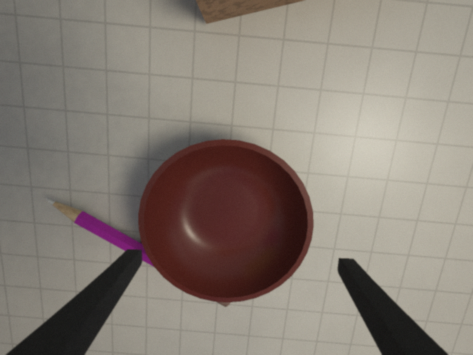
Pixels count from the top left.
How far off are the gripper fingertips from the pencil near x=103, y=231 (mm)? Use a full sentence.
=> Distance from the claw tips to the pencil near x=103, y=231 is estimated at 109 millimetres.
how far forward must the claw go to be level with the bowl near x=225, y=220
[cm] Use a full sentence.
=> Moving straight along its axis, the tool tip reaches the level of the bowl near x=225, y=220 after 7.5 centimetres.
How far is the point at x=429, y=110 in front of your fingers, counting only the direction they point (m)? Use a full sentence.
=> Depth-wise, along the approach, the point at x=429, y=110 lies in front of the fingers by 0.080 metres.
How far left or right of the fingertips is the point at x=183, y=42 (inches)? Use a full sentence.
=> The left-right offset of the point at x=183, y=42 with respect to the end effector is 1.2 inches to the left.
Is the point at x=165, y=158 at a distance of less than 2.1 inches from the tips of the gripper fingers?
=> no
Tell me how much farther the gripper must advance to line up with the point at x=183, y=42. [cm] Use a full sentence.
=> Along where the gripper points, the separation between its tips and the point at x=183, y=42 is 7.7 centimetres.
